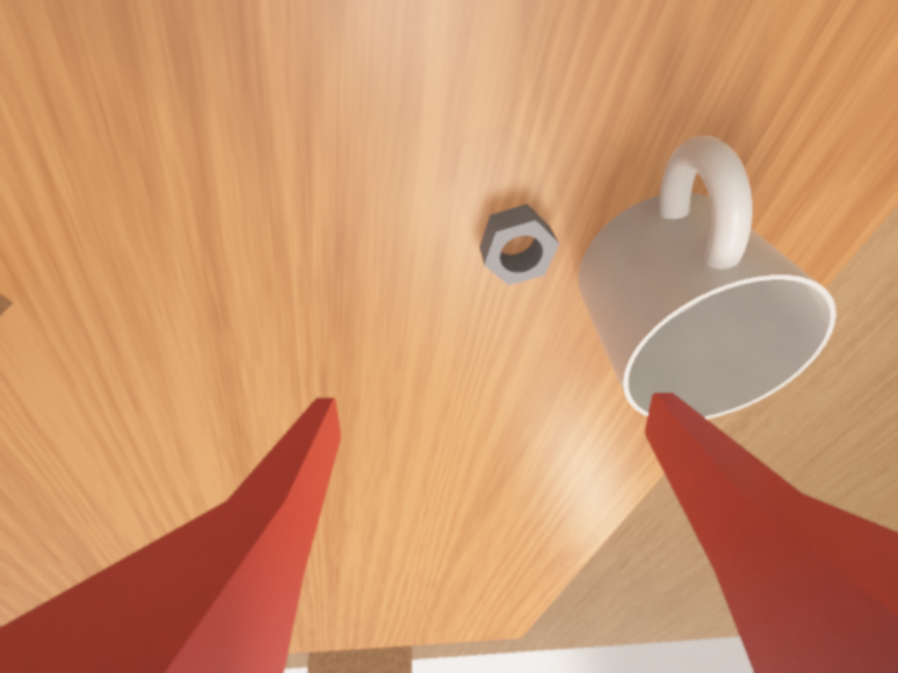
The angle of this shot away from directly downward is 43°.
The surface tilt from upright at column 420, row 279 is 90°.
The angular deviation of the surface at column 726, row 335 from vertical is 2°.
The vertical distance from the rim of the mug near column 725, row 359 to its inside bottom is 2.1in.
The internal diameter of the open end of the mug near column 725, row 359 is 2.7in.
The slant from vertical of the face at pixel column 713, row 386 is 1°.
